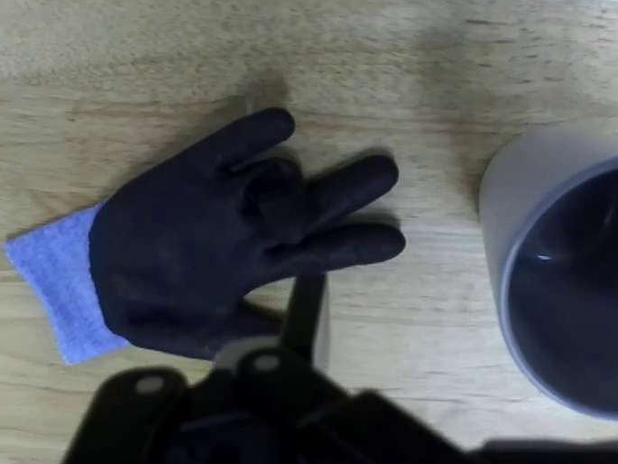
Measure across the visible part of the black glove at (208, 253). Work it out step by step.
Physical span ~ 15.9 cm
Edges: (103, 314), (385, 152)
Span in pixels = sqrt((385 - 103)**2 + (314 - 152)**2) = 325 px
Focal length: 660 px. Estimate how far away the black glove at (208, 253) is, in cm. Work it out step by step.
Depth = focal length * physical span / span in pixels = 660 * 15.9 / 325 = 32.3 cm
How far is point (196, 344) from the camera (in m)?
0.32
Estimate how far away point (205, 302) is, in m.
0.32
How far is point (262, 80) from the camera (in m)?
0.31
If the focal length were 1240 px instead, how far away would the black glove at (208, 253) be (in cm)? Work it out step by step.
Depth = focal length * physical span / span in pixels = 1240 * 15.9 / 325 = 60.7 cm
